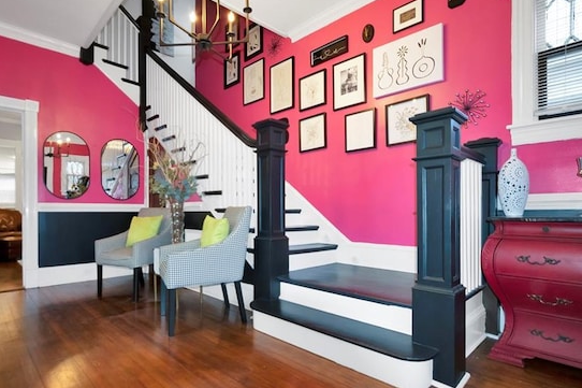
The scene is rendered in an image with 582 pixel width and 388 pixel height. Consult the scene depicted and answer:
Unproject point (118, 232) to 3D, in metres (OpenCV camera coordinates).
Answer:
(-2.48, 0.55, 4.76)

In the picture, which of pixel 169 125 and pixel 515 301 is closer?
pixel 515 301

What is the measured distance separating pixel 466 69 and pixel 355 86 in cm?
102

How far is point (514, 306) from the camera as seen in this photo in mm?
2177

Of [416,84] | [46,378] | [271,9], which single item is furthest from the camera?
[271,9]

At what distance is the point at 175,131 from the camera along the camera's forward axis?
4362mm

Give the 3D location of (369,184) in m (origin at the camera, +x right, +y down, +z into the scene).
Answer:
(0.77, -0.10, 3.41)

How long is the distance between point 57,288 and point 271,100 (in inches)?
137

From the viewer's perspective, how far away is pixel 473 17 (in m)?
2.78

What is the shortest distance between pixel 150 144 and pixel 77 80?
126cm

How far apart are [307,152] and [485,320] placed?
2.36 meters

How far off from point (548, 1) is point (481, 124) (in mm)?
925

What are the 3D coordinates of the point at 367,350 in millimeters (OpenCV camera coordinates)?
(424, 875, 1942)

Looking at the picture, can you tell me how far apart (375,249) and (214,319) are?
1607 millimetres

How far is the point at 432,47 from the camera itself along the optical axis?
2978 mm

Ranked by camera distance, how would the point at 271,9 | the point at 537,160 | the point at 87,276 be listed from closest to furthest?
the point at 537,160, the point at 271,9, the point at 87,276

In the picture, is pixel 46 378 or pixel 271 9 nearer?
pixel 46 378

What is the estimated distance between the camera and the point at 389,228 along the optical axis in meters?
3.24

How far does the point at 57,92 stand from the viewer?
4.25 metres

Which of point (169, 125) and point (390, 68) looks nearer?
point (390, 68)

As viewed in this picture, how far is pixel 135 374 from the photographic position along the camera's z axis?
191cm

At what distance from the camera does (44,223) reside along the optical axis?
4.10 metres

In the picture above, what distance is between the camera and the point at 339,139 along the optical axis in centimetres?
367
